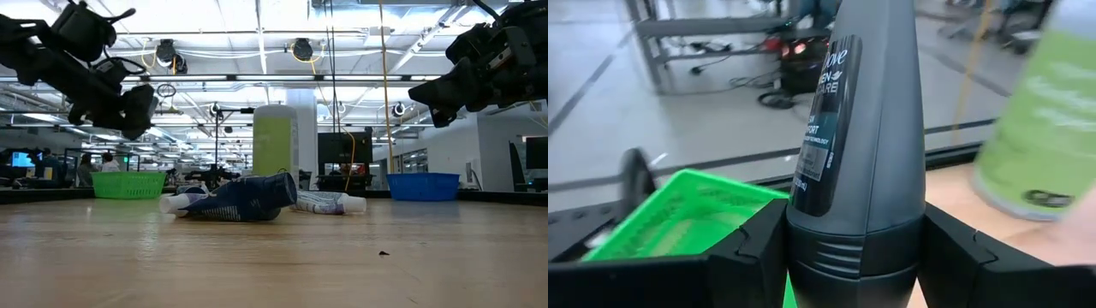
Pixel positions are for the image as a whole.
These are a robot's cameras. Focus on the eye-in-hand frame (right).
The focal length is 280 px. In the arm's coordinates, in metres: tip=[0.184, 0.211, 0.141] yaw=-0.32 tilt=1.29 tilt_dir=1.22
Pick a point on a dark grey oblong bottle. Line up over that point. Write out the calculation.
Dark grey oblong bottle: pixel (858, 128)
Going straight down, the gripper lands at: (849, 205)
Gap right in the image ≈ -0.004 m
Gap up in the image ≈ -0.012 m (measured in the arm's xy plane; from this camera angle, the point appears above the landing spot)
Image right, in the arm's axes = (cos(yaw), sin(yaw)) = (cos(-0.32), sin(-0.32)) = (0.949, -0.315)
Image up, in the arm's axes = (-sin(yaw), cos(yaw)) = (0.315, 0.949)
Move = gap right × image right + gap up × image up = -0.004 × (0.949, -0.315) + (-0.012) × (0.315, 0.949) = (-0.008, -0.010) m
Goal = tip + move = (0.184, 0.211) + (-0.008, -0.010) = (0.176, 0.201) m
Length of the move = √((-0.008)² + (-0.010)²) = 0.013 m
Lined up already (within 0.02 m)? 0.013 < 0.02, so yes
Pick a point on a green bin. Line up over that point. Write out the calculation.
Green bin: pixel (677, 217)
Going straight down, the gripper lands at: (849, 205)
Gap right in the image ≈ -0.137 m
Gap up in the image ≈ 0.099 m (measured in the arm's xy plane; from this camera angle, the point appears below the landing spot)
Image right, in the arm's axes = (cos(yaw), sin(yaw)) = (cos(-0.32), sin(-0.32)) = (0.949, -0.315)
Image up, in the arm's axes = (-sin(yaw), cos(yaw)) = (0.315, 0.949)
Move = gap right × image right + gap up × image up = -0.137 × (0.949, -0.315) + 0.099 × (0.315, 0.949) = (-0.099, 0.137) m
Goal = tip + move = (0.184, 0.211) + (-0.099, 0.137) = (0.085, 0.348) m
Length of the move = √((-0.099)² + 0.137²) = 0.169 m
Lined up already (within 0.02 m)? 0.169 ≥ 0.02, so no
